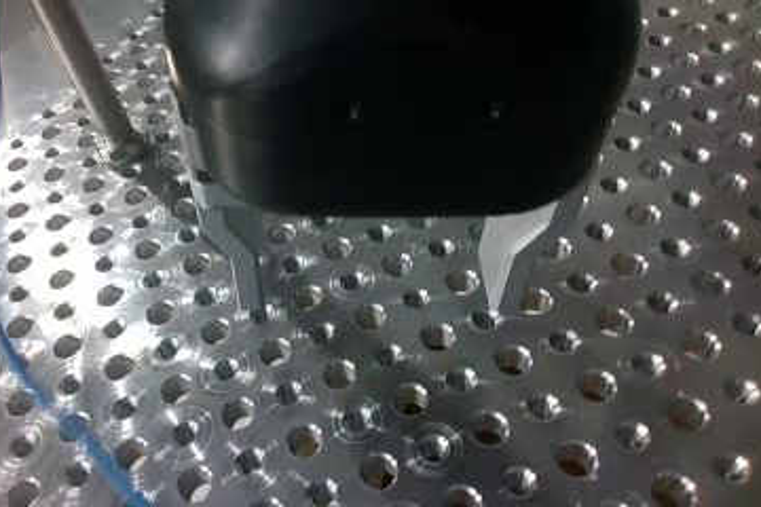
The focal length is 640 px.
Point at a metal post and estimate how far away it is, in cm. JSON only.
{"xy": [72, 53], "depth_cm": 21.2}
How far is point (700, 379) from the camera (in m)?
0.153
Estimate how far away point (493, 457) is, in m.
0.150
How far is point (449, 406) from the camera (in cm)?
15.9
